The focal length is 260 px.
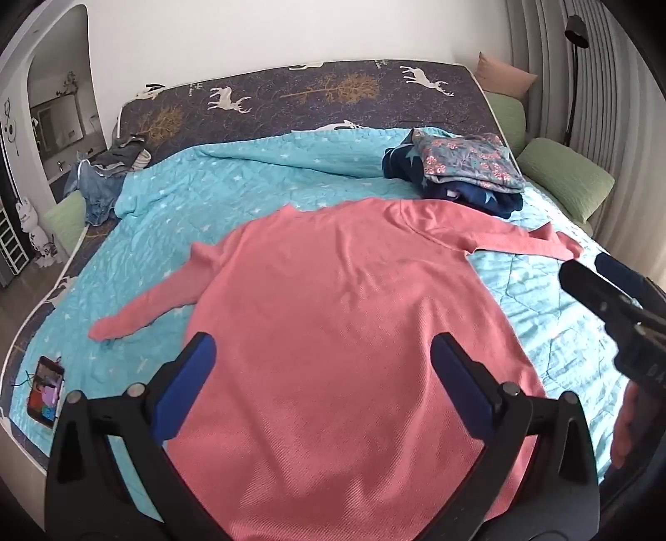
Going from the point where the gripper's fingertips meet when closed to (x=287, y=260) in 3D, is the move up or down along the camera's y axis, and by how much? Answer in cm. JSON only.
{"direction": "up", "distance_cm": 3.9}

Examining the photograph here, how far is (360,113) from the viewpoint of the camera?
0.93 m

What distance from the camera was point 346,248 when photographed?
0.37m

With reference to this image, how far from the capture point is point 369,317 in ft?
0.87

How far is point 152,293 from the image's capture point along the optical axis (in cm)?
43.3

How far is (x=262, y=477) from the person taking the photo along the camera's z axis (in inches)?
5.63

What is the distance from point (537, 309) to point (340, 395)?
0.27 meters

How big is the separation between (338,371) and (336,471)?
94mm

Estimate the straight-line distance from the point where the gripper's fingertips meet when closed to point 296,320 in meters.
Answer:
0.15

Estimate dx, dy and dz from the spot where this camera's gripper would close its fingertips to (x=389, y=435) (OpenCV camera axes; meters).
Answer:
(0.053, 0.100, 0.033)

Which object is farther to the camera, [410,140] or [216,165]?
[216,165]

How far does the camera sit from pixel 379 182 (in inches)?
22.41

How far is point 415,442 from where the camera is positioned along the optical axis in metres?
0.15

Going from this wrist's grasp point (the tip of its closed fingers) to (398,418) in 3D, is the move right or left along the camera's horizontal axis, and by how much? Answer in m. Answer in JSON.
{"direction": "right", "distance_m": 0.062}

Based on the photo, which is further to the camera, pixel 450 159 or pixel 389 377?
pixel 450 159

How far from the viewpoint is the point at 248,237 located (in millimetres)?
417

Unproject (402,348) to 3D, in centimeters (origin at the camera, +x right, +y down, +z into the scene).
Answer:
(7.7, 8.2, 23.0)

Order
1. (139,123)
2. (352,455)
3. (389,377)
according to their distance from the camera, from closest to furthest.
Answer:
1. (352,455)
2. (389,377)
3. (139,123)

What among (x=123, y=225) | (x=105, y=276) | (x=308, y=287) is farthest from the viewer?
(x=123, y=225)

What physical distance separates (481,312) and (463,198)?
0.25 metres

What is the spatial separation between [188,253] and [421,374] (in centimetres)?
47.4

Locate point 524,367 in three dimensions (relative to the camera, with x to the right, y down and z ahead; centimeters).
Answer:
(20.4, 10.5, 18.3)

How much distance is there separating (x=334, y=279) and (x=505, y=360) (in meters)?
0.23

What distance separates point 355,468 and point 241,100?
50.77 inches

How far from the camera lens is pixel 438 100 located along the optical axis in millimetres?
909

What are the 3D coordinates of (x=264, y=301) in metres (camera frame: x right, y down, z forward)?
(-0.069, 0.046, 0.302)
